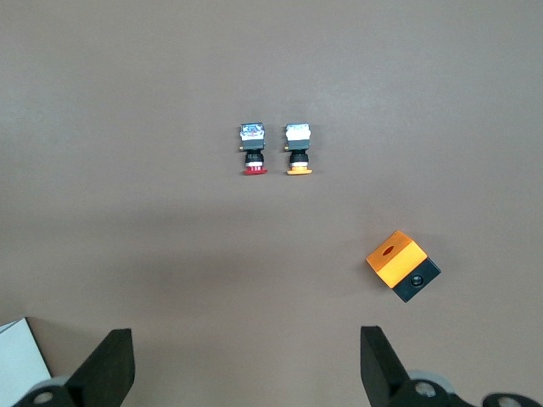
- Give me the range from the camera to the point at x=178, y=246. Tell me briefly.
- The estimated depth of the point at x=178, y=246 from the camera is 64.2 centimeters.
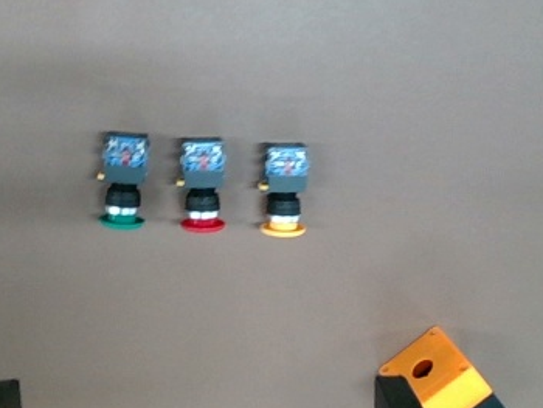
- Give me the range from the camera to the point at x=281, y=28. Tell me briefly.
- The estimated depth of the point at x=281, y=28 from the camera is 48.7 centimeters.
